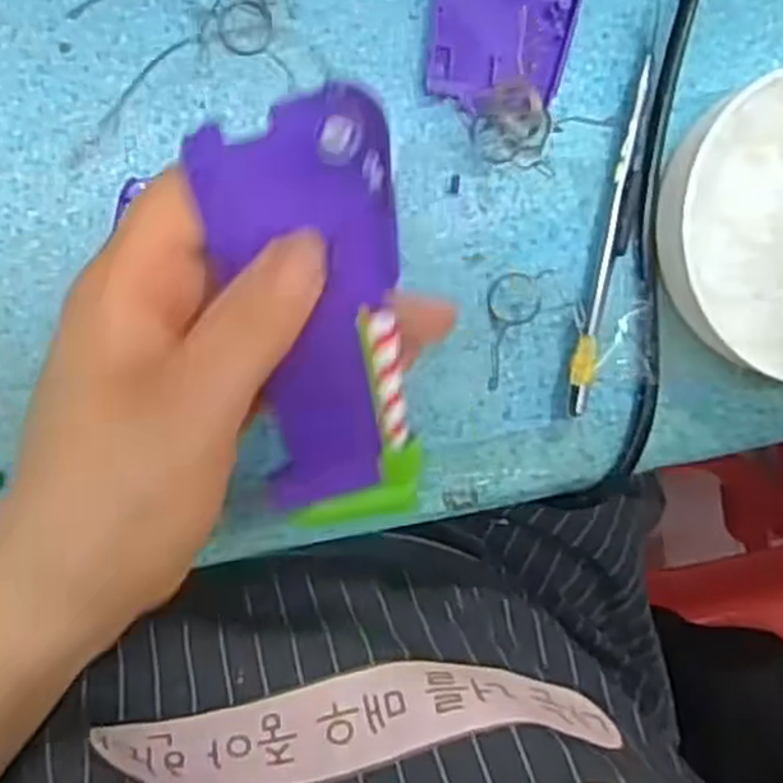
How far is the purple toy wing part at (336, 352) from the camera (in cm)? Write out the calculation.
Opposite edges: (277, 104), (391, 507)
True size ~ 11.4 cm
Size in the image = sqrt((391 - 277)**2 + (507 - 104)**2) = 419 px
Focal length ~ 890 px
Depth = focal length * true size / size in the image = 890 * 11.4 / 419 = 24.2 cm
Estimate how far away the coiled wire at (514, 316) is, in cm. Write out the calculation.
Opposite edges: (520, 271), (496, 390)
True size ~ 4.2 cm
Size in the image = sqrt((520 - 496)**2 + (390 - 271)**2) = 121 px
Depth = focal length * true size / size in the image = 890 * 4.2 / 121 = 30.9 cm
